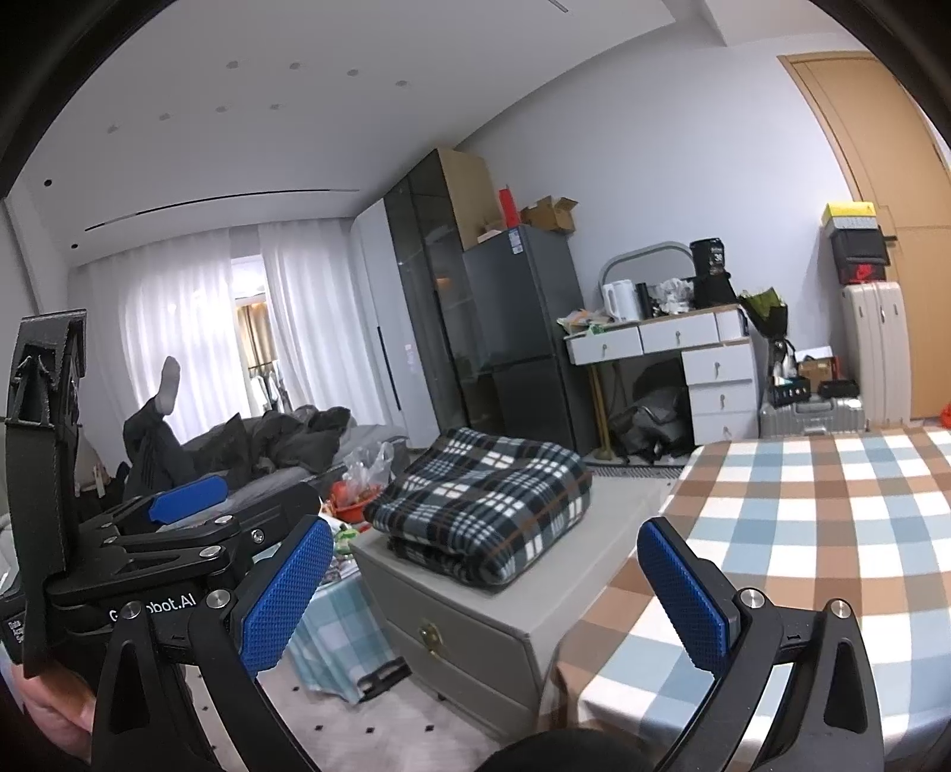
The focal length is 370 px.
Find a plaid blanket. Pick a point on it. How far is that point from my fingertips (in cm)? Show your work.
Where the fingertips would meet: pixel (488, 513), depth: about 12.9 cm
Plaid blanket: pixel (482, 499), depth: about 39.3 cm
Forward = object depth - fingertip depth = 39.3 - 12.9 = 26.4 cm
Right of the fingertips: about -0.5 cm
Down from the fingertips: about 5.9 cm
Total distance = sqrt(forward^2 + right^2 + down^2) = sqrt(26.4^2 + (-0.5)^2 + 5.9^2) = 27.1 cm
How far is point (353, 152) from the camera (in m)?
1.834
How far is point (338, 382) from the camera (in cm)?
257.4
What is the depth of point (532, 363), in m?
1.796
